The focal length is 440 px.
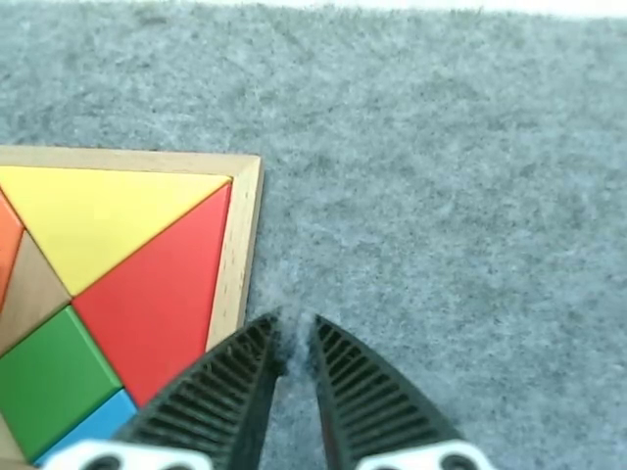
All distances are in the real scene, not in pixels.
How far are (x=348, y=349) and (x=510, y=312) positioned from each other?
0.242 feet

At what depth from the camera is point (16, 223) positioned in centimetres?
16.3

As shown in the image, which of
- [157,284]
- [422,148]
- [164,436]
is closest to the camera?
[164,436]

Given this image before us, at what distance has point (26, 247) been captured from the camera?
0.159 m

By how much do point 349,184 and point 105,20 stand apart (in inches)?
5.57

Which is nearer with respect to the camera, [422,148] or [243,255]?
[243,255]

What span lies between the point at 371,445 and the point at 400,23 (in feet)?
0.584

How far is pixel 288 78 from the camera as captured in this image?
0.190 meters

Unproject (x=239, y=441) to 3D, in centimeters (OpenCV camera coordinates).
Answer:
(-1.6, 3.9, 8.4)

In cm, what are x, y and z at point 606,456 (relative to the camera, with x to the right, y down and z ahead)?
(8.8, 6.9, 13.7)

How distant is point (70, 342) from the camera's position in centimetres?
14.7

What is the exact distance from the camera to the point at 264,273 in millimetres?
162

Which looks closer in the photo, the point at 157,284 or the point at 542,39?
the point at 157,284

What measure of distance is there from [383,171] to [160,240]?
8.8 cm

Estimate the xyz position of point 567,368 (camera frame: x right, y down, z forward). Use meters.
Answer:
(0.081, 0.044, 0.147)

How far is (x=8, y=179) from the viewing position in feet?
0.554

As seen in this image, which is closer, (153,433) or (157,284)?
(153,433)

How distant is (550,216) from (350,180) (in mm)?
76

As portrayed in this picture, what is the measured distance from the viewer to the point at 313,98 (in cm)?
18.6

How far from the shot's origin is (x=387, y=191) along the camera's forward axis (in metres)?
0.171

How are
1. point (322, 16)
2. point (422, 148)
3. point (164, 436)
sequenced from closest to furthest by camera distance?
1. point (164, 436)
2. point (422, 148)
3. point (322, 16)

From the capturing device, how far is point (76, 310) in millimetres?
151

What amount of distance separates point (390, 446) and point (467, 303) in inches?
3.33
